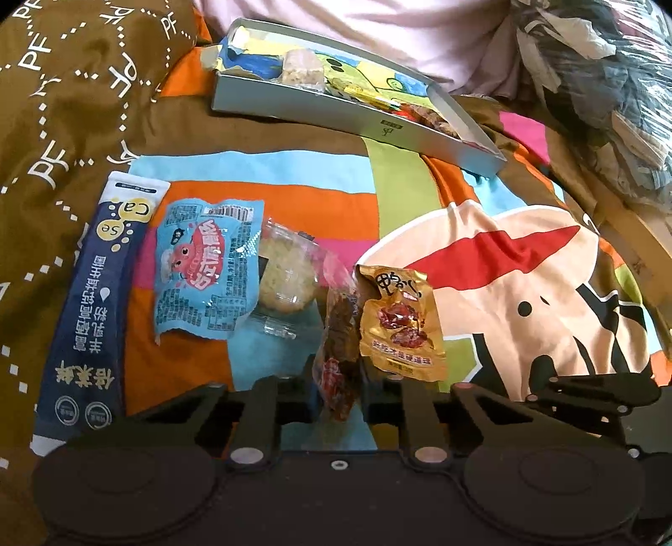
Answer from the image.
camera depth of pixel (321,58) ... 36.7 cm
camera depth of pixel (156,85) ... 19.8 cm
camera depth of pixel (413,24) ... 38.4 cm
